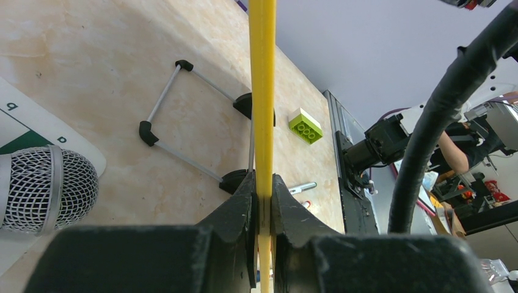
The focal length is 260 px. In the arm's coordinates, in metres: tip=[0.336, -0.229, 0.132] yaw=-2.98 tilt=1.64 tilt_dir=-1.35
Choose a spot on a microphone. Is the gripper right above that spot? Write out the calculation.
Microphone: at (49, 183)
Where the gripper would land: (166, 249)
Offset right in the image: about -0.090 m
Offset up in the image: about -0.007 m, after correcting for the viewing angle (in raw pixels, the point is above the landing spot)
Image right, in the arm's axes = (cos(yaw), sin(yaw)) = (cos(-2.98), sin(-2.98)) = (-0.987, -0.161)
Image up, in the arm's axes = (-sin(yaw), cos(yaw)) = (0.161, -0.987)
Move = offset right * image right + offset up * image up = -0.090 * (-0.987, -0.161) + (-0.007) * (0.161, -0.987) = (0.088, 0.021) m
Target = tip + move = (0.336, -0.229) + (0.088, 0.021) = (0.424, -0.208) m
Length of the move = sqrt(0.088^2 + 0.021^2) = 0.090 m
Lined up (within 0.02 m)? 0.090 >= 0.02, so no
